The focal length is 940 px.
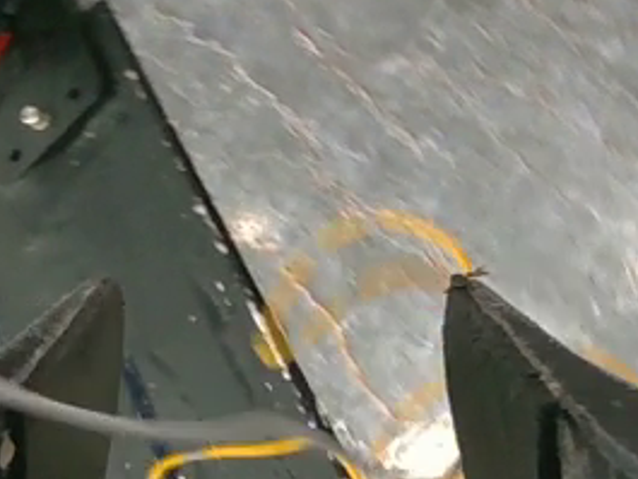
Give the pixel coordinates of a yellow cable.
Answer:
[256,451]

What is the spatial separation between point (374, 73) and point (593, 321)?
11.3cm

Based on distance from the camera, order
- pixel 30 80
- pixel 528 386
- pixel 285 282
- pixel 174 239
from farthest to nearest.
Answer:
pixel 30 80
pixel 174 239
pixel 285 282
pixel 528 386

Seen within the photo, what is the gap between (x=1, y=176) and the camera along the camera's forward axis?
40.8 cm

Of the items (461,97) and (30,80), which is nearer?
(461,97)

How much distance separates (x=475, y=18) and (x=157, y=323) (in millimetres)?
157

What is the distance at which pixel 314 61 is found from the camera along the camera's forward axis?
1.098 ft

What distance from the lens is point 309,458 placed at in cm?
30.3

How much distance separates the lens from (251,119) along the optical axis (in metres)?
0.346

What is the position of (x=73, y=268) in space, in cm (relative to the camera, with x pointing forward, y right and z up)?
(37.6, -9.9, -1.1)

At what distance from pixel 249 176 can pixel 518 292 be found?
4.42 inches

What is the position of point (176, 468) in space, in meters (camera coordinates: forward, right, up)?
(0.329, -0.049, -0.079)

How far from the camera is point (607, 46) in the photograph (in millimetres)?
275

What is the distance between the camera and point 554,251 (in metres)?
0.272

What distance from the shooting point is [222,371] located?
0.328 m

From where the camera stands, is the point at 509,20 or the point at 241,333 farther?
the point at 241,333

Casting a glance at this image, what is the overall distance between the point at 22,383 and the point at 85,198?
287mm

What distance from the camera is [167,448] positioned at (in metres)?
0.333
